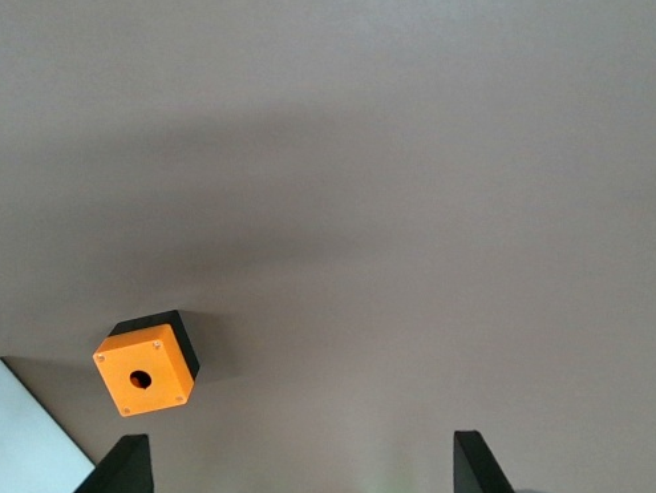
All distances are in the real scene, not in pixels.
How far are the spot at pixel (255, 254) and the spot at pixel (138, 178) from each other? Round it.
14 cm

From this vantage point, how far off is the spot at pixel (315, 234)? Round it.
52 cm

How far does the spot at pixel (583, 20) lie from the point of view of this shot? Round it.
45 cm

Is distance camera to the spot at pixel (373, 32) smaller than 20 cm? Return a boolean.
False

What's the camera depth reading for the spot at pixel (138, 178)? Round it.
50 cm

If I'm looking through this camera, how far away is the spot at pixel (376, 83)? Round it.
47 cm

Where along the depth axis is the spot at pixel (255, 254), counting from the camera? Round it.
53 cm

